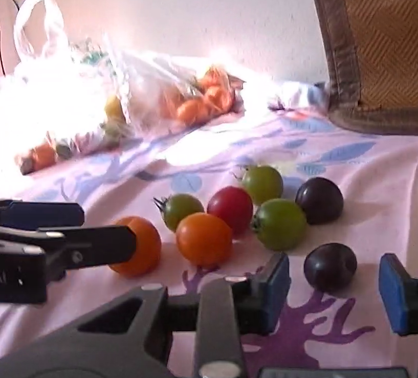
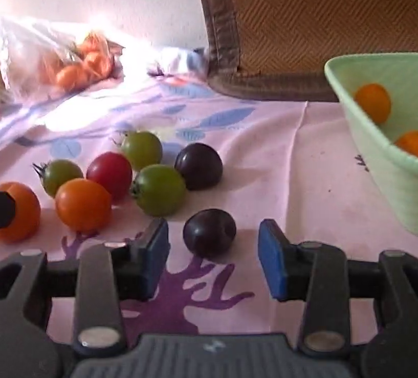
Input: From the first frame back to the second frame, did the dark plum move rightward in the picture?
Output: No
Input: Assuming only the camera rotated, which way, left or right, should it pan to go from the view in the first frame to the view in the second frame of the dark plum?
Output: Right
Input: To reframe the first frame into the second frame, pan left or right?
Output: Right
